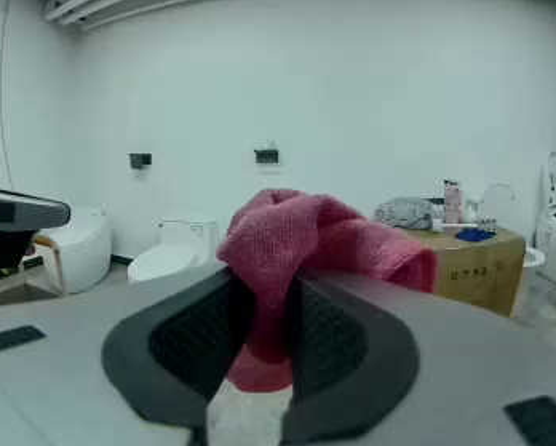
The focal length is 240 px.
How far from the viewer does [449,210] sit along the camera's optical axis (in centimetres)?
123.1

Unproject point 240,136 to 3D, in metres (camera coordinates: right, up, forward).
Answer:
(-0.283, 0.634, 1.702)

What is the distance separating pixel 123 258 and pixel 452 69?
10.660 ft

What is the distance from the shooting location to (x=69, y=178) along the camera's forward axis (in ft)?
6.611

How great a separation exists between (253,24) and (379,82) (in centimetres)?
108.6

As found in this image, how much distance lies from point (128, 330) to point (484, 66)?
7.693ft

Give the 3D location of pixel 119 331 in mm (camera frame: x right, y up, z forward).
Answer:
(-41, -32, 59)

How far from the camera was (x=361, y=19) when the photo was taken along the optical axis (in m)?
1.317

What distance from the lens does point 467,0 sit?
110.9 centimetres

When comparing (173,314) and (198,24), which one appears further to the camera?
(198,24)

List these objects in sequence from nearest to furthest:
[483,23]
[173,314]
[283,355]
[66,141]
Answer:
[173,314] < [283,355] < [483,23] < [66,141]

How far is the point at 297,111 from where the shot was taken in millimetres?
1591

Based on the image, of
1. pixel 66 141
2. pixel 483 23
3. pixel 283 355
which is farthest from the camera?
pixel 66 141

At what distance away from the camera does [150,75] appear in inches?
65.04

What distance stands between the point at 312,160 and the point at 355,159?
310mm

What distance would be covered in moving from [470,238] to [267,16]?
6.523 ft

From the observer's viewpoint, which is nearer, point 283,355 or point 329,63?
point 283,355

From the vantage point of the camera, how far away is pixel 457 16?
117.6 cm

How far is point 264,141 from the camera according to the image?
1670 mm

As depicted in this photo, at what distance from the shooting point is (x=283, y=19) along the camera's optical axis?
139.4cm

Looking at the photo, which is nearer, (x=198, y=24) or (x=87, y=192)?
(x=198, y=24)

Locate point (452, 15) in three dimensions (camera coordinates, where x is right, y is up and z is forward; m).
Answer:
(1.439, 1.500, 1.179)

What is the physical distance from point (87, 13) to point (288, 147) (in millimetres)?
2337
